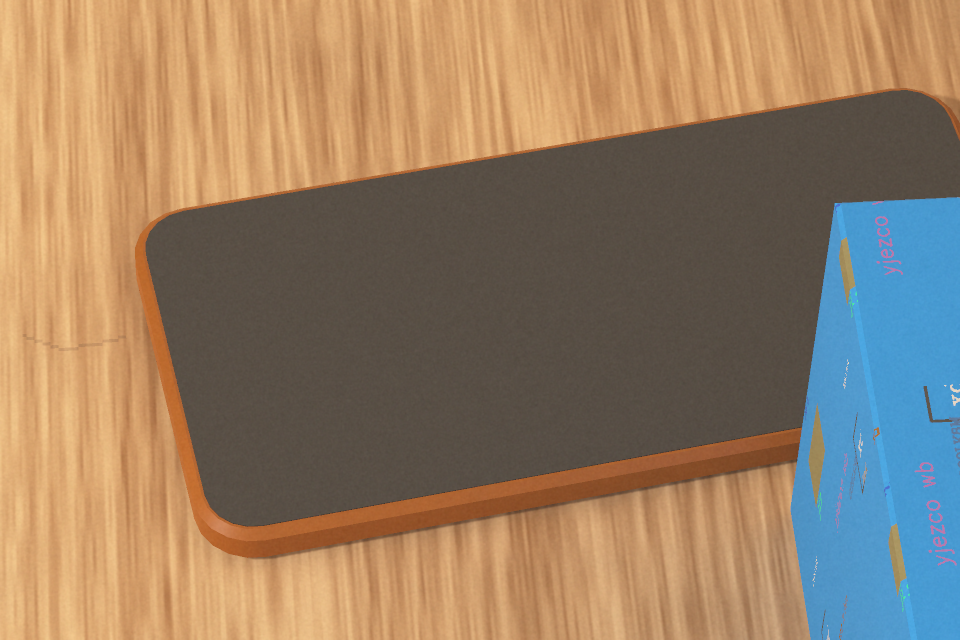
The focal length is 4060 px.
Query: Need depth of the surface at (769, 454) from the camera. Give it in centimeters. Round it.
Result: 71
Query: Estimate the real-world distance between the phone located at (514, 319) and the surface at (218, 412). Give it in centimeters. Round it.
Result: 6
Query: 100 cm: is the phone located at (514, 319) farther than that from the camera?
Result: no
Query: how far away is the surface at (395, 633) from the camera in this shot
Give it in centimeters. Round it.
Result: 70
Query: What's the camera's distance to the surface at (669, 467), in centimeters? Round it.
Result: 71
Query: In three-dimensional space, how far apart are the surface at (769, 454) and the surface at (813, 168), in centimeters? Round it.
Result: 6
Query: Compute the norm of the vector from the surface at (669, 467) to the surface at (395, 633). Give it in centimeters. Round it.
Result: 6
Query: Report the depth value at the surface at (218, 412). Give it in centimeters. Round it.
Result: 71
